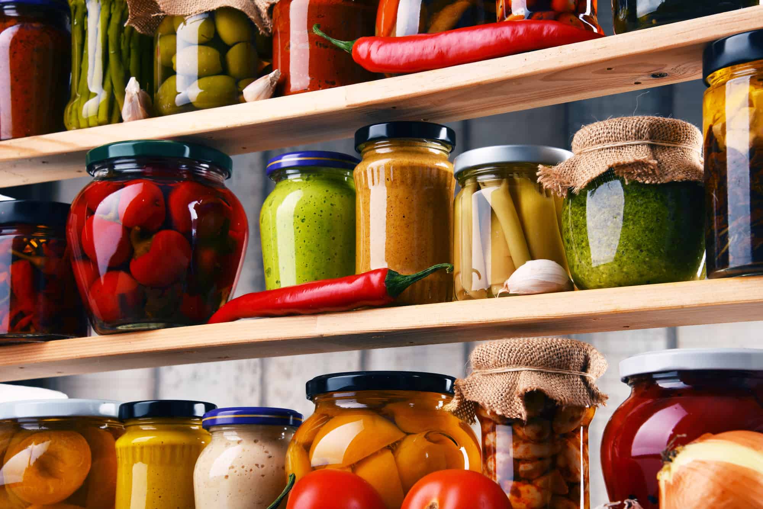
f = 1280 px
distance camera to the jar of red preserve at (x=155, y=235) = 78.2 cm
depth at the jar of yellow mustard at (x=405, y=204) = 74.7 cm
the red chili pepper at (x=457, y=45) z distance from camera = 73.7 cm
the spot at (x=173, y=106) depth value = 83.2 cm
